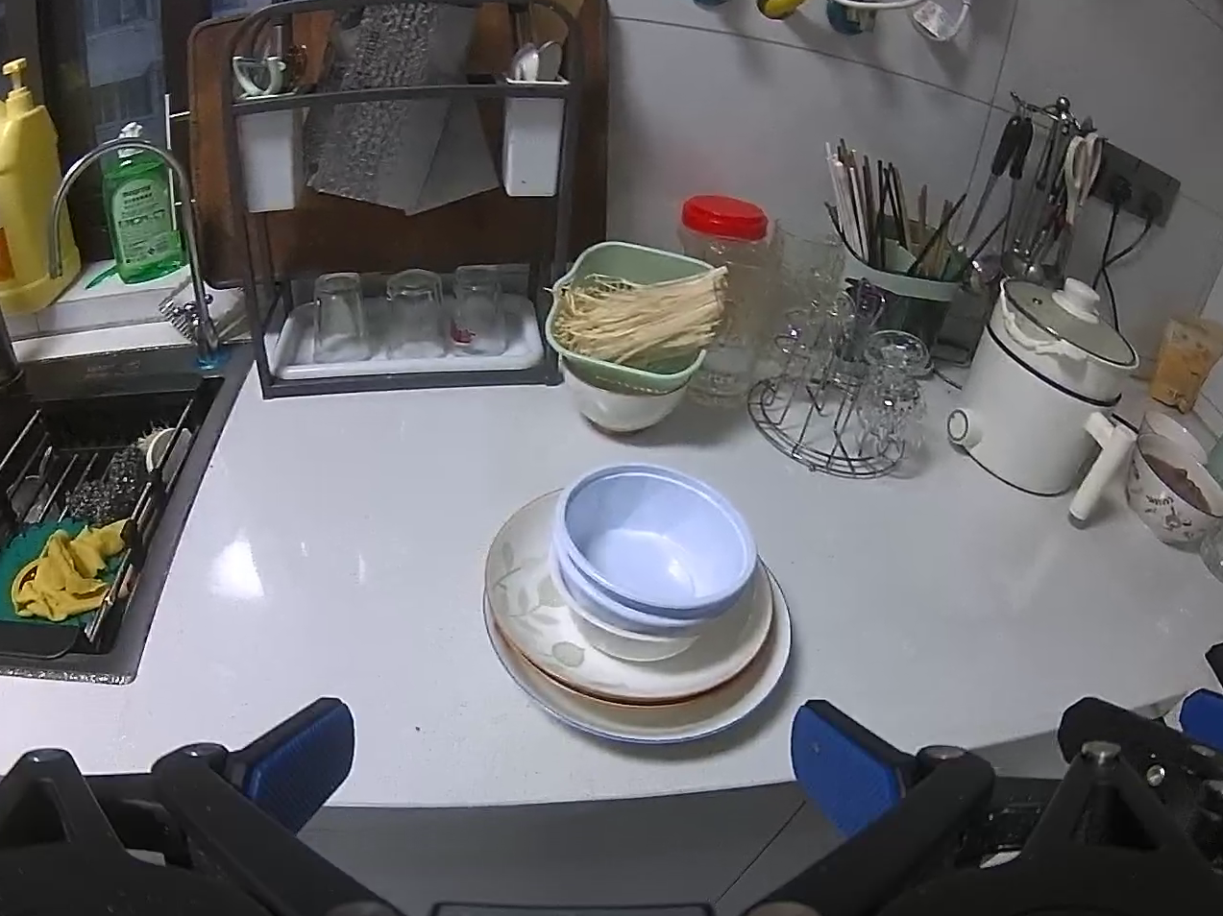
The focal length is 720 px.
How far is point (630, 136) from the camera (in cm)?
68.4
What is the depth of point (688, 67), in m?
0.634
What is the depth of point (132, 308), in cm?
73.9
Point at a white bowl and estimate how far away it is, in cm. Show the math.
Pixel: (604, 407)
Opposite edges: (571, 395), (669, 412)
Span in pixels = √((669 − 571)² + (412 − 395)²) = 99 px
Actual span ≈ 8.7 cm
Distance = focal length × actual span / span in pixels = 720 × 8.7 / 99 = 63.3 cm
